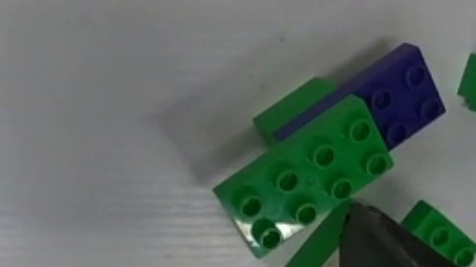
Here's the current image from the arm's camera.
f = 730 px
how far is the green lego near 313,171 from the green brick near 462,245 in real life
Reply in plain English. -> In the real scene, the green brick near 462,245 and the green lego near 313,171 are separated by 0.071 m, point to point.
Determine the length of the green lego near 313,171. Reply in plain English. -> The physical length of the green lego near 313,171 comes to roughly 0.061 m.
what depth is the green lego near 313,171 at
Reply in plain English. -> The green lego near 313,171 lies at roughly 0.264 m from the camera.
